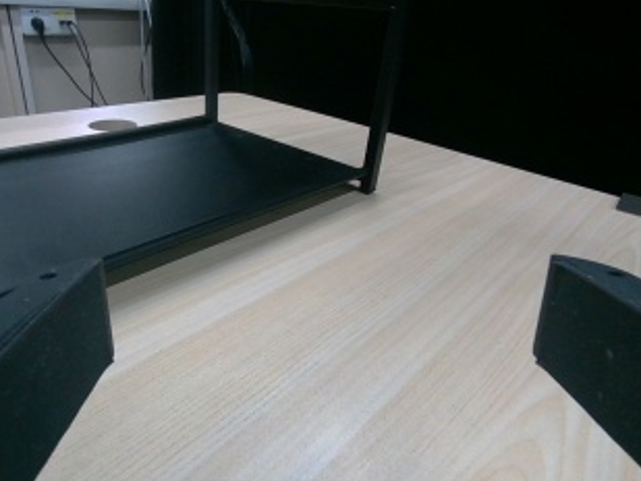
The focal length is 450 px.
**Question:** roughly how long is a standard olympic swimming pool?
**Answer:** an olympic swimming pool is 50 metres long.

**Question:** Work out how much farther point [345, 235] lies from the camera than point [218, 258] does. Give it in metres. Number only.
**Answer:** 0.048

**Question:** How far is the post seen at [384, 96] from where the picture was taken, in metres? Number only.
**Answer:** 0.366

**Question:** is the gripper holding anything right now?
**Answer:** no, nothing

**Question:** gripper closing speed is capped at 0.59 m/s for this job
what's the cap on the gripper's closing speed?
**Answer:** 0.59 m/s

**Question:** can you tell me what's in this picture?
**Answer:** a black metal rack or shelf sits on a light wooden table between two dark gripper fingers, with a dark backdrop and a wall socket with cables behind.

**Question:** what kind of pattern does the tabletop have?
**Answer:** light wood grain

